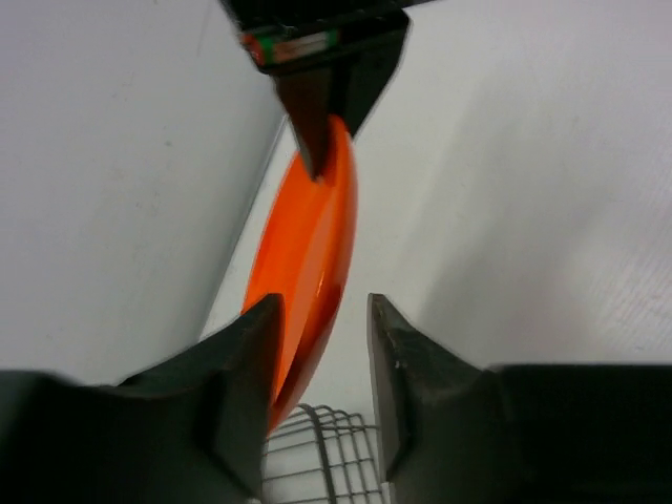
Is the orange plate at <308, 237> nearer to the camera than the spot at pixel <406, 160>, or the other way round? orange plate at <308, 237>
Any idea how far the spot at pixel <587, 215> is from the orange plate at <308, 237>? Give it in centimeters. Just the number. 26.1
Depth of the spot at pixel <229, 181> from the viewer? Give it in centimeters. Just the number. 66.8
